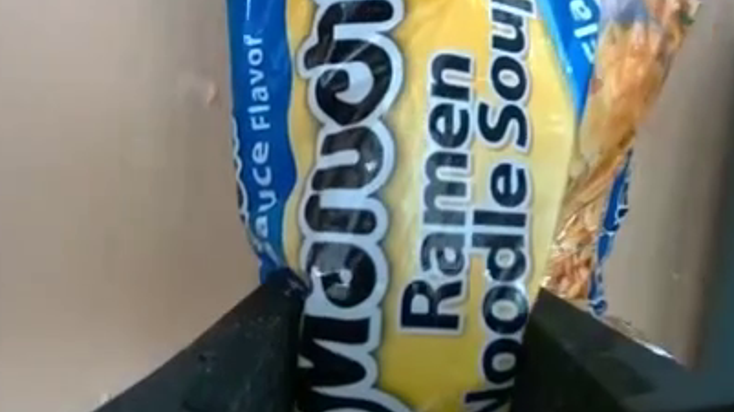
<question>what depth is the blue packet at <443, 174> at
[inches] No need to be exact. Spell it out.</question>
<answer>Three inches.</answer>
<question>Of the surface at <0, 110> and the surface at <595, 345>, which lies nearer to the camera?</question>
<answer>The surface at <595, 345>.</answer>
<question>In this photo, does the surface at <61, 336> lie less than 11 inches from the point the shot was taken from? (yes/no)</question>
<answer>Yes.</answer>
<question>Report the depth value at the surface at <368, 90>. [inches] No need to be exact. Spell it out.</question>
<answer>Three inches.</answer>
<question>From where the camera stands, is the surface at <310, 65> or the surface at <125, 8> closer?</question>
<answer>The surface at <310, 65>.</answer>
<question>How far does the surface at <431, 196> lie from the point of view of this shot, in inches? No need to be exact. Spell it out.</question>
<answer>Three inches.</answer>
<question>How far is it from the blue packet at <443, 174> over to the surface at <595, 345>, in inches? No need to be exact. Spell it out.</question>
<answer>One inch.</answer>
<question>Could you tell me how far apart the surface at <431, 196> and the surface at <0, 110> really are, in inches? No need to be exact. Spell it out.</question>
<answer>Four inches.</answer>
